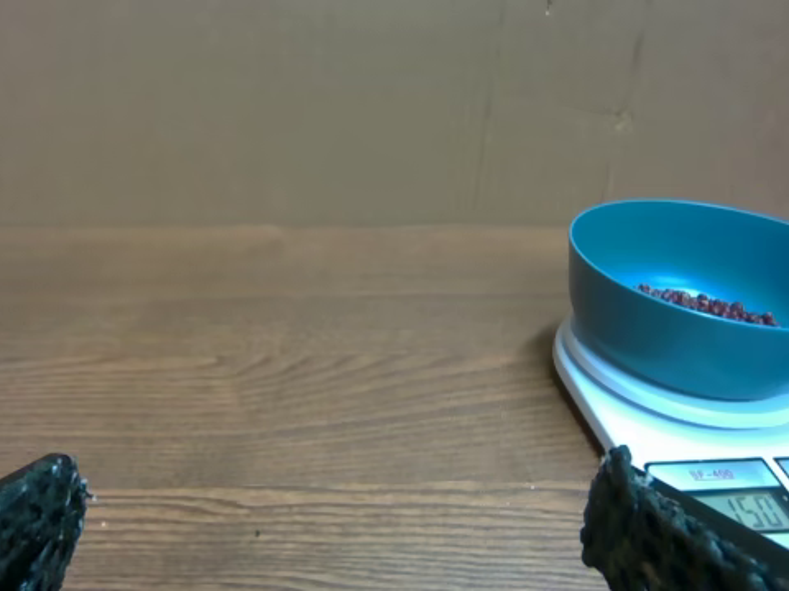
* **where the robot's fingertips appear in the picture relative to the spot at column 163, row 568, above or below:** Above.
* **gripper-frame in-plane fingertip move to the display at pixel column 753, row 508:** Right 20.5 centimeters, then down 13.8 centimeters.
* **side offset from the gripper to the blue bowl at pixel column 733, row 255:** Right 27.7 centimeters.
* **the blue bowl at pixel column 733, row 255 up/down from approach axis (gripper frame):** Down 6.7 centimeters.
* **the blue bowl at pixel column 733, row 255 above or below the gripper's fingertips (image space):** Above.
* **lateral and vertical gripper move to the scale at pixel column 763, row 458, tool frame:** Right 22.8 centimeters, then down 13.3 centimeters.
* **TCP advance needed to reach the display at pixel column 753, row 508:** 12.0 centimeters.
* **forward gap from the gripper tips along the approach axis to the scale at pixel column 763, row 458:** 14.8 centimeters.
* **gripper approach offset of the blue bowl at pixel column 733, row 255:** 28.1 centimeters.
